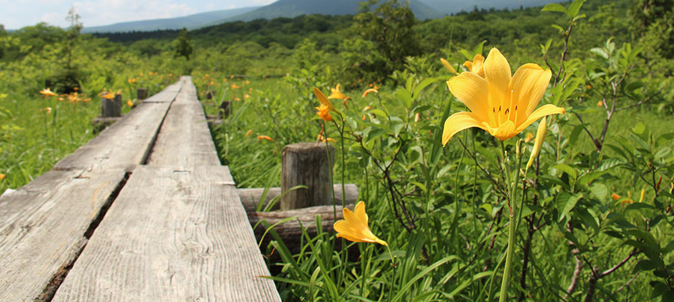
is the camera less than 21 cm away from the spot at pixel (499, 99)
No.
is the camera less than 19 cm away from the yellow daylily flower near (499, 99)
No.
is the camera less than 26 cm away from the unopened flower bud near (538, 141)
No.
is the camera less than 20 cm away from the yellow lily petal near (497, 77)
No.
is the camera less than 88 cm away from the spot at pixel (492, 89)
Yes.
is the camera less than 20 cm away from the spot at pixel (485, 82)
No.
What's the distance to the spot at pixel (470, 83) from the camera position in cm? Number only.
35.7
